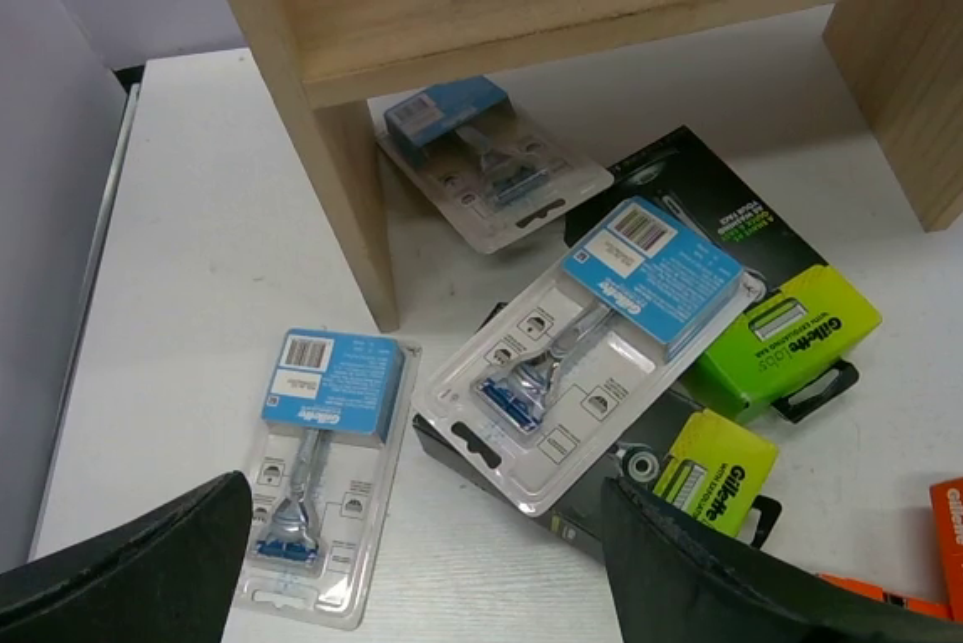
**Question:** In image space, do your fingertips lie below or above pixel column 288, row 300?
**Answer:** below

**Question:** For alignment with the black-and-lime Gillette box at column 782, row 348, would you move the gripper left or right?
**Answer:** right

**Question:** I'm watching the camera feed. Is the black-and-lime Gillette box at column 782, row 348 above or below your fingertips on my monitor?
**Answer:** above

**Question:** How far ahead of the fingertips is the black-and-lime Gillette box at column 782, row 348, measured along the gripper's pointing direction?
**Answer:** 18.8 cm

